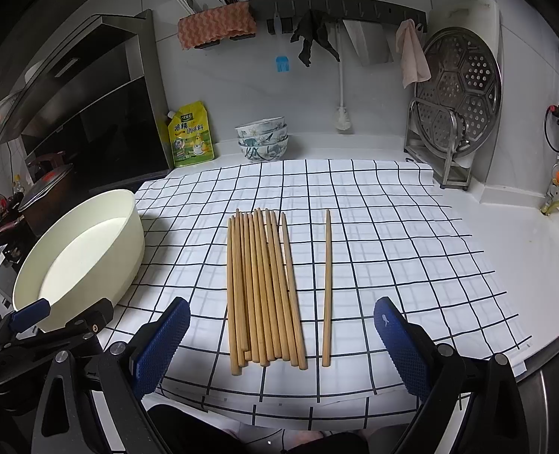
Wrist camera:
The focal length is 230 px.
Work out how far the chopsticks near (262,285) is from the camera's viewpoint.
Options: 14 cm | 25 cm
25 cm
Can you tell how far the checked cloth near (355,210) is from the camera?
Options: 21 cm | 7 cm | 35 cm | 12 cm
35 cm
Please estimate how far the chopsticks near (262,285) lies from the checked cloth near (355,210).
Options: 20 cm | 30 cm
20 cm
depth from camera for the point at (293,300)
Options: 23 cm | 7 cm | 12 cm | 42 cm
23 cm
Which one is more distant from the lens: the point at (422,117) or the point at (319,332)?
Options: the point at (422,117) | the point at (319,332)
the point at (422,117)
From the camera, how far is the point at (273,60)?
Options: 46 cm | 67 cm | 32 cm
46 cm
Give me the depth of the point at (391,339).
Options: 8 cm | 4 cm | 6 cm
8 cm
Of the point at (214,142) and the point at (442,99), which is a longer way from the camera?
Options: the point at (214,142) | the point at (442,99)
the point at (214,142)
